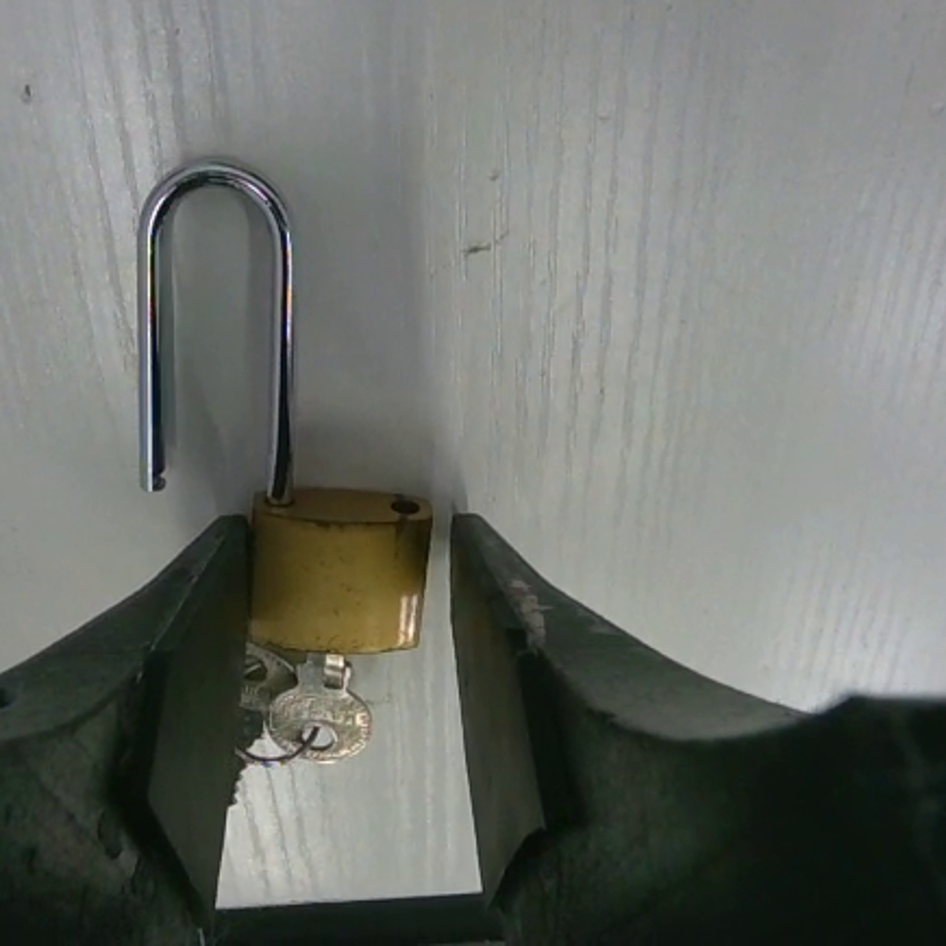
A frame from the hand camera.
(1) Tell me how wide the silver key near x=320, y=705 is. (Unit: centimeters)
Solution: Maybe 1.7 centimeters.
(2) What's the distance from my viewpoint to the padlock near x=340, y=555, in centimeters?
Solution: 13.6 centimeters from the camera.
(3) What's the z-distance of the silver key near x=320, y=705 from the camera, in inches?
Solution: It's about 6.1 inches away.
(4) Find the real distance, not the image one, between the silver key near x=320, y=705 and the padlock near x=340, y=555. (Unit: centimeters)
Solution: 3.5 centimeters or so.
